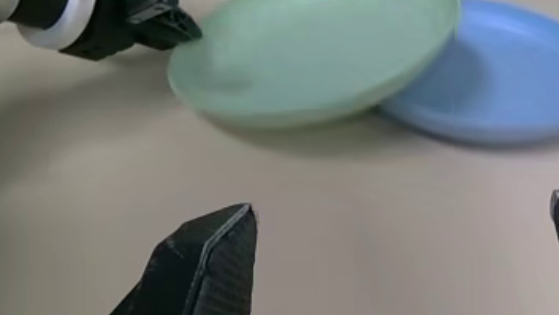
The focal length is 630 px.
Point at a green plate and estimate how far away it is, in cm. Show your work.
Pixel: (309, 49)
Endpoints: (170, 82), (458, 10)
Size in pixels = sqrt((458 - 170)^2 + (82 - 10)^2) = 297 px
Actual size ≈ 19.2 cm
Depth = focal length * actual size / size in pixels = 630 * 19.2 / 297 = 40.7 cm
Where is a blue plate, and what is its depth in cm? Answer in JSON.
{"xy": [517, 78], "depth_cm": 43.9}
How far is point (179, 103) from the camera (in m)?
0.41
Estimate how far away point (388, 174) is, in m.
0.35
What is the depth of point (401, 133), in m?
0.39
